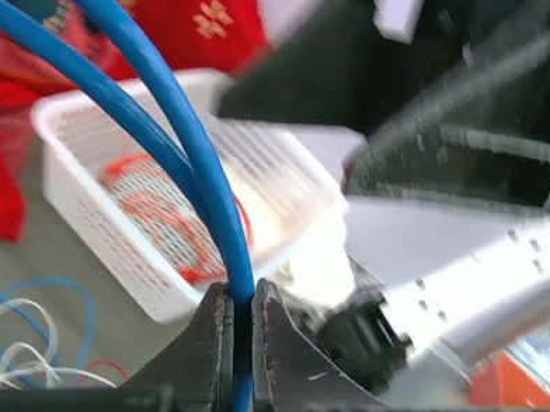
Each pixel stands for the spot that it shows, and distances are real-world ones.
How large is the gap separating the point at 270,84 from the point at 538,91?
10.6cm

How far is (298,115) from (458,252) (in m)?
0.611

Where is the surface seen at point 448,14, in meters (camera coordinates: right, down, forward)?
(0.076, -0.084, 0.249)

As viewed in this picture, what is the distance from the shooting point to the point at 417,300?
0.524m

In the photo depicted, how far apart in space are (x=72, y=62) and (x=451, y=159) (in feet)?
0.402

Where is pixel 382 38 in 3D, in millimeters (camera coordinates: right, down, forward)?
(50, -78, 263)

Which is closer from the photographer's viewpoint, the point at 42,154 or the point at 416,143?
the point at 416,143

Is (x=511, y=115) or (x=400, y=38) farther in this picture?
(x=400, y=38)

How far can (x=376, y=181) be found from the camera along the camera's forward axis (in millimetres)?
172

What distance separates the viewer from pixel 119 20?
108 mm

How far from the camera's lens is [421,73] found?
24.7 centimetres

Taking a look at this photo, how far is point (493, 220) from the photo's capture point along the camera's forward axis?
76.2cm

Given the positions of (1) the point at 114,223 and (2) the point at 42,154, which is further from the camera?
(2) the point at 42,154

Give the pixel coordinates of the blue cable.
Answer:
[105, 11]

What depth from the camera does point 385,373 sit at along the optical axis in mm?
512

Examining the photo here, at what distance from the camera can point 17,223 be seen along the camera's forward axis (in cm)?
50.1

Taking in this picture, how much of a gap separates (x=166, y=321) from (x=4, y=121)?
288 millimetres

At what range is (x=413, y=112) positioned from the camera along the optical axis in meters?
0.175
